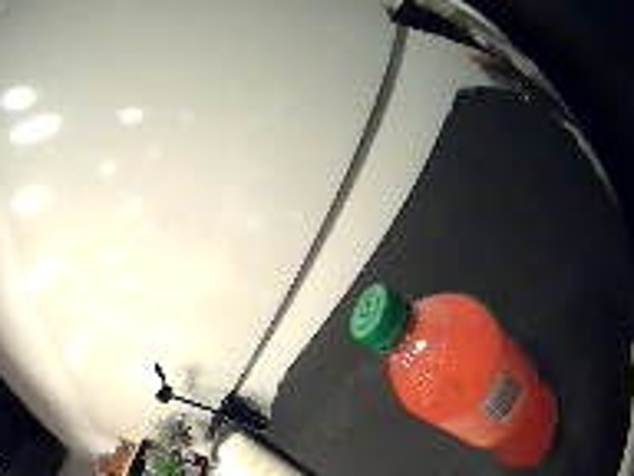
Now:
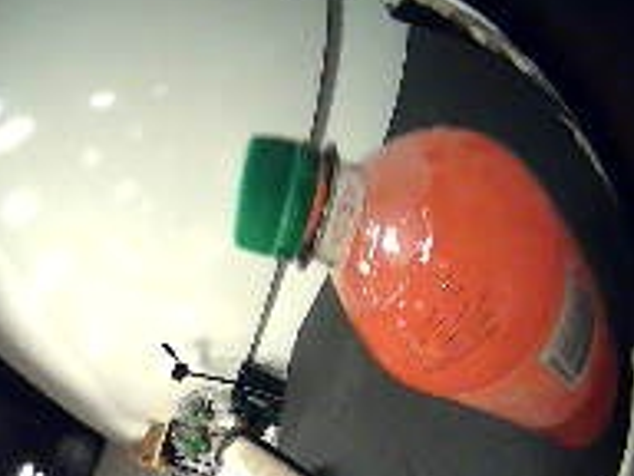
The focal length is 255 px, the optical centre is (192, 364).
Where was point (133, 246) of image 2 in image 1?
[146, 267]
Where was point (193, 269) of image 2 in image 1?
[199, 299]
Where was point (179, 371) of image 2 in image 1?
[165, 393]
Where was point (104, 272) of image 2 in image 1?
[110, 286]
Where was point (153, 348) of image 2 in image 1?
[141, 367]
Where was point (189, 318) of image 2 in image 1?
[184, 344]
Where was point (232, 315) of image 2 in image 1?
[226, 348]
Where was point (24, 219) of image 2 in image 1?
[43, 218]
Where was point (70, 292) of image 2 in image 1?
[71, 299]
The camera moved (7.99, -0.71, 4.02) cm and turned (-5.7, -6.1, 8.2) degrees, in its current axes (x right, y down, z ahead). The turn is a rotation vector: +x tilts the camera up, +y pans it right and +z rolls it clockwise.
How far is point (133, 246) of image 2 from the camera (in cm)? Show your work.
In image 1: (146, 267)
Lens distortion: too large to triangulate
Estimated depth ≈ 85.7 cm
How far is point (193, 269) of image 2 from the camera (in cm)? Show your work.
In image 1: (199, 299)
Lens distortion: small
With the camera's turn undone = (199, 299) rotated by (5.7, 6.1, -8.2) degrees = (215, 268)
Disparity in x = 215 − 193 = 22 px
Pixels from centre = 215 − 192 = 23 px
Depth = (focal length × move right − pixels from centre × move ahead) ÷ disparity = (255 × 7.99 − 23 × 4.02) ÷ 22 = (2037.45 − 92.46) ÷ 22 = 1944.99 ÷ 22 = 88.4 cm
